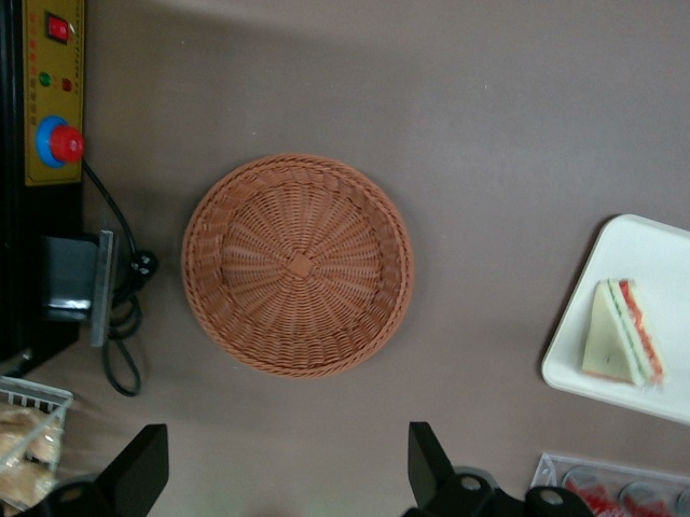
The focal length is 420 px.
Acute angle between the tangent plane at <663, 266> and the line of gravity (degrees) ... 89
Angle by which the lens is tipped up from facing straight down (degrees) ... 13
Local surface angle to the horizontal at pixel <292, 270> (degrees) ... 1
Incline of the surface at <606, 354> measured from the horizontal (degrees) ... 15
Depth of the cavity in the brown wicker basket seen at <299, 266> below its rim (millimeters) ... 40
